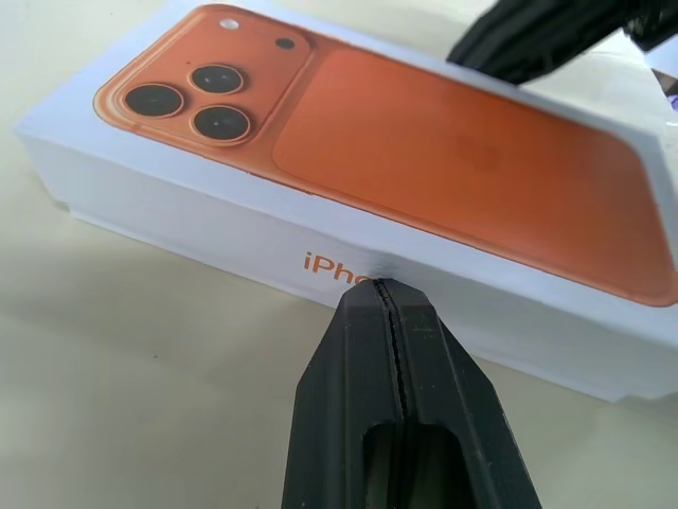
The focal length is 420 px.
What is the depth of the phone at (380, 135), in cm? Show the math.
Physical size ~ 14.9 cm
Edges: (140, 55), (662, 229)
Size in pixels = sqrt((662 - 140)**2 + (229 - 55)**2) = 550 px
Depth = focal length * physical size / size in pixels = 420 * 14.9 / 550 = 11.4 cm
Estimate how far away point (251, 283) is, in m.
0.12
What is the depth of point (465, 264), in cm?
8.8
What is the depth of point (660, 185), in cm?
12.4
